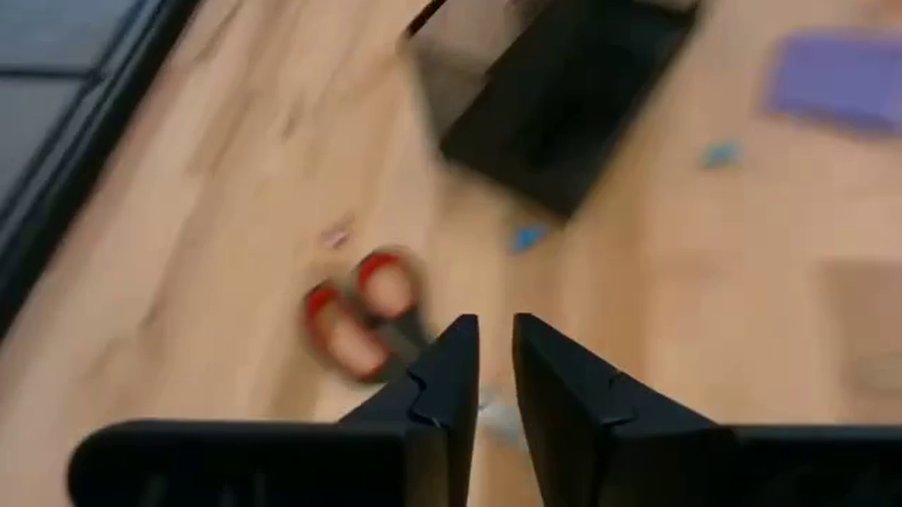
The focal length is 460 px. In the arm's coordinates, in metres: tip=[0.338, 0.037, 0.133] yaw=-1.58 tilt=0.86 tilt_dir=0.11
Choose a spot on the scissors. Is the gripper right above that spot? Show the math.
Scissors: at (361, 318)
Spot straight below the gripper: (513, 428)
Gap right in the image ≈ -0.085 m
Gap up in the image ≈ 0.062 m
Image right, in the arm's axes = (cos(yaw), sin(yaw)) = (cos(-1.58), sin(-1.58)) = (-0.009, -1.000)
Image up, in the arm's axes = (-sin(yaw), cos(yaw)) = (1.000, -0.009)
Move = gap right × image right + gap up × image up = -0.085 × (-0.009, -1.000) + 0.062 × (1.000, -0.009) = (0.063, 0.084) m
Goal = tip + move = (0.338, 0.037) + (0.063, 0.084) = (0.401, 0.121) m
Distance to move = √(0.063² + 0.084²) = 0.105 m
Lined up (within 0.02 m)? 0.105 ≥ 0.02, so no
